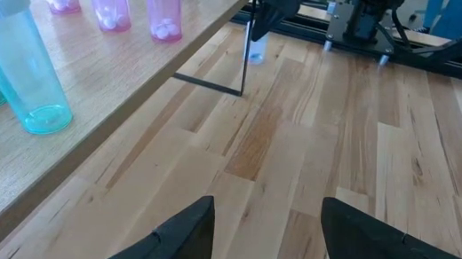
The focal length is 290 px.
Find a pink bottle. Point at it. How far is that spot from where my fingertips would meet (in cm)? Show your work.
Where the fingertips would meet: pixel (273, 211), depth ~ 11.0 cm
Pink bottle: pixel (167, 33), depth ~ 20.8 cm
Ahead = object depth - fingertip depth = 20.8 - 11.0 = 9.8 cm
Right of the fingertips ~ -6.8 cm
Down from the fingertips ~ -11.2 cm
Distance = sqrt(ahead**2 + right**2 + down**2) = sqrt(9.8**2 + (-6.8)**2 + (-11.2)**2) = 16.4 cm
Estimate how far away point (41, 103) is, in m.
0.13
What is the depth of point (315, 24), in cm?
57.9
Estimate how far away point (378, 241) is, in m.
0.07
